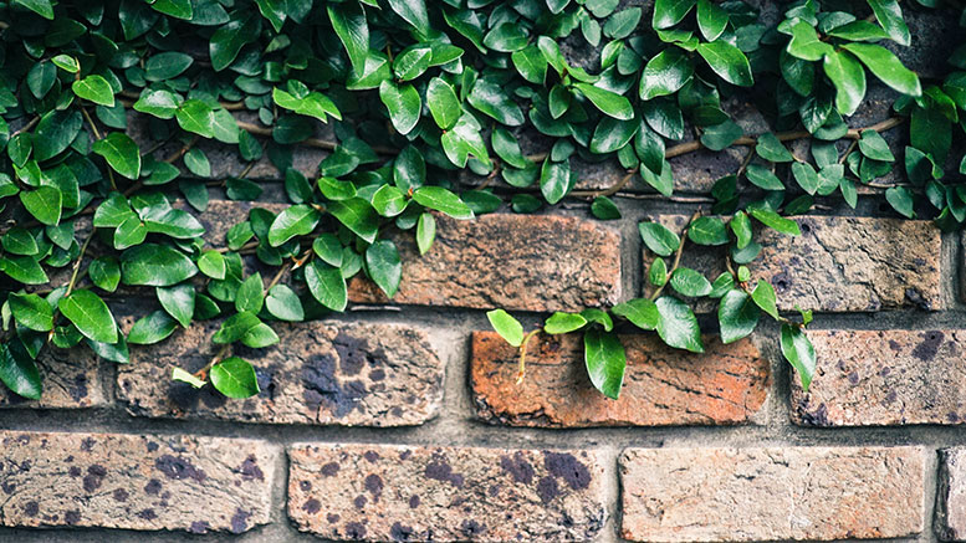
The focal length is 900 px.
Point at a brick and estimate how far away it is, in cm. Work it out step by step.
Pixel: (296, 375)
Opposite edges: (117, 378), (443, 373)
Apparent size = √((443 - 117)² + (378 - 373)²) = 326 px
True size ≈ 22.6 cm
Distance = focal length × true size / apparent size = 900 × 22.6 / 326 = 62.4 cm
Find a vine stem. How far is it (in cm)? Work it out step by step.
Pixel: (676, 255)
Opposite edges: (652, 301), (699, 209)
Apparent size = √((699 - 652)² + (301 - 209)²) = 103 px
True size ≈ 7.2 cm
Distance = focal length × true size / apparent size = 900 × 7.2 / 103 = 62.9 cm
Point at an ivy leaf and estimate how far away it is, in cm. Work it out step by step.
Pixel: (604, 362)
Opposite edges: (596, 328), (614, 399)
Apparent size = √((614 - 596)² + (399 - 328)²) = 73 px
True size ≈ 5.0 cm
Distance = focal length × true size / apparent size = 900 × 5.0 / 73 = 61.6 cm
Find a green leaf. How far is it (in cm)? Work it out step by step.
Pixel: (156, 266)
Opposite edges: (121, 265), (197, 269)
Apparent size = √((197 - 121)² + (269 - 265)²) = 76 px
True size ≈ 5.1 cm
Distance = focal length × true size / apparent size = 900 × 5.1 / 76 = 60.4 cm
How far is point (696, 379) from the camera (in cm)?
63.2
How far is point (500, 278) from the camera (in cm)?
62.5
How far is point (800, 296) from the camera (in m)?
0.635
